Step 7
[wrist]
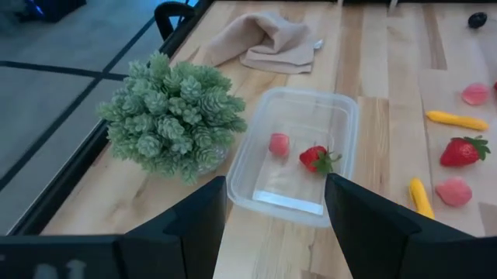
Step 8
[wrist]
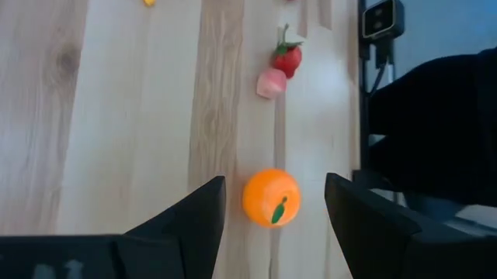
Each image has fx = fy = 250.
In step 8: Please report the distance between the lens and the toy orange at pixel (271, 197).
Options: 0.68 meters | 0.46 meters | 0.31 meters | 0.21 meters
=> 0.21 meters
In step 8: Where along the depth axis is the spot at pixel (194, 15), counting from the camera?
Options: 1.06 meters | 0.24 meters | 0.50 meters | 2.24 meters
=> 0.24 meters
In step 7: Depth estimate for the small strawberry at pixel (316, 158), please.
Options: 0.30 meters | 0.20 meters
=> 0.30 meters
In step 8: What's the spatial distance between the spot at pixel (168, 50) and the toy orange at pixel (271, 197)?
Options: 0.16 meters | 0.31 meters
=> 0.16 meters
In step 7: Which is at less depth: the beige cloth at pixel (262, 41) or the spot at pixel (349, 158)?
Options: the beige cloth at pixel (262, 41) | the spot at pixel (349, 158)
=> the spot at pixel (349, 158)
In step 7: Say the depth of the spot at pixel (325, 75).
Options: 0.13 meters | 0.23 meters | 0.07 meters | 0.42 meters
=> 0.42 meters
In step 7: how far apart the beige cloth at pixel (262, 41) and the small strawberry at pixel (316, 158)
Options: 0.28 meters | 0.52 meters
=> 0.28 meters
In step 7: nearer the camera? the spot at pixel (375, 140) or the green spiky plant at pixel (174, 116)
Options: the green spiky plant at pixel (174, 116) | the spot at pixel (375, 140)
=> the green spiky plant at pixel (174, 116)
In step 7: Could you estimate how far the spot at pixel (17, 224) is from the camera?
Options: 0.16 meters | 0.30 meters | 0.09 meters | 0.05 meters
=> 0.30 meters
